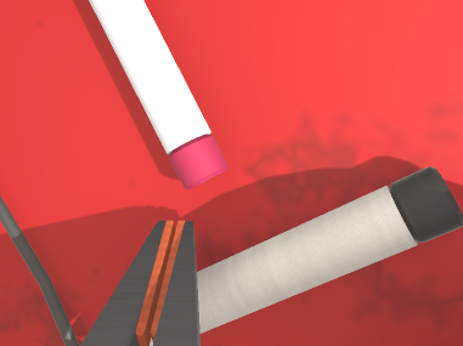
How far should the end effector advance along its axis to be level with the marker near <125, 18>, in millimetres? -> 22 millimetres from the fingertips.
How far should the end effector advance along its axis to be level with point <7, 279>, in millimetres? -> 7 millimetres from the fingertips.
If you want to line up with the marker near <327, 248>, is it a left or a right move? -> I'd say right.
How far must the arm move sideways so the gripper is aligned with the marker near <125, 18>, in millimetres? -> 11 millimetres left, roughly.
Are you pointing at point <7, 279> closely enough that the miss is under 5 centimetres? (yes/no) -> no
